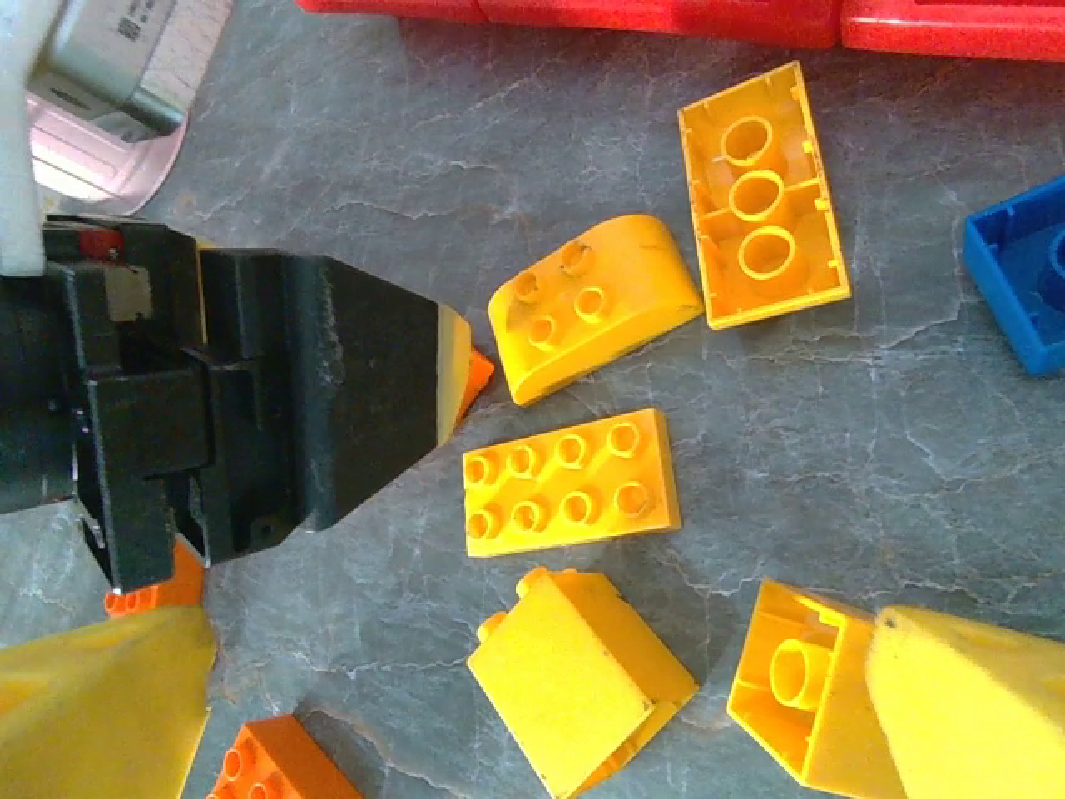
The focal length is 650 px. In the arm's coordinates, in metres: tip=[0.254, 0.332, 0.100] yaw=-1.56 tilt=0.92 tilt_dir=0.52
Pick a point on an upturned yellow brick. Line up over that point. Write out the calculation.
Upturned yellow brick: at (799, 683)
Where the gripper would land: (722, 623)
Error right in the image ≈ 0.020 m
Error up in the image ≈ -0.011 m
Image right, in the arm's axes = (cos(yaw), sin(yaw)) = (cos(-1.56), sin(-1.56)) = (0.011, -1.000)
Image up, in the arm's axes = (-sin(yaw), cos(yaw)) = (1.000, 0.011)
Move = error right * image right + error up * image up = 0.020 * (0.011, -1.000) + (-0.011) * (1.000, 0.011) = (-0.011, -0.020) m
Goal = tip + move = (0.254, 0.332) + (-0.011, -0.020) = (0.243, 0.312) m
Length of the move = sqrt((-0.011)^2 + (-0.020)^2) = 0.023 m
Lined up to begin with (within 0.02 m)? 0.023 >= 0.02, so no
